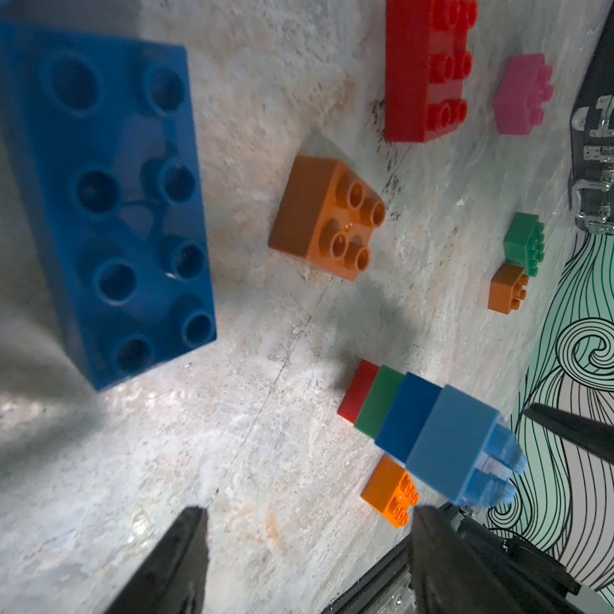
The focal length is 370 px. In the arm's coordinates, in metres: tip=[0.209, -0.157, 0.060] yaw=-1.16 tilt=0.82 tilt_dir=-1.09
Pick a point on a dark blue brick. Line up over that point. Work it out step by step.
Dark blue brick: at (93, 97)
Where the gripper would land: (192, 417)
Offset right in the image ≈ -0.021 m
Offset up in the image ≈ 0.090 m
Image right, in the arm's axes = (cos(yaw), sin(yaw)) = (cos(-1.16), sin(-1.16)) = (0.399, -0.917)
Image up, in the arm's axes = (-sin(yaw), cos(yaw)) = (0.917, 0.399)
Move = offset right × image right + offset up × image up = -0.021 × (0.399, -0.917) + 0.090 × (0.917, 0.399) = (0.074, 0.055) m
Target = tip + move = (0.209, -0.157) + (0.074, 0.055) = (0.283, -0.102) m
Length of the move = √(0.074² + 0.055²) = 0.092 m
Already lined up (within 0.02 m)? 0.092 ≥ 0.02, so no
